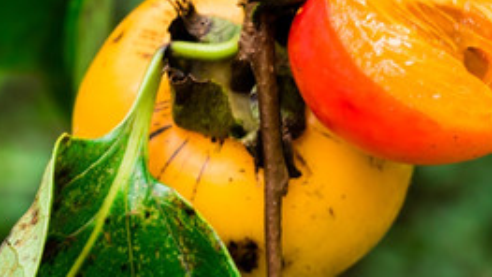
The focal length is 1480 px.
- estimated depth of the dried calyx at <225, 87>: 250 mm
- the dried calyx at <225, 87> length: 33 mm
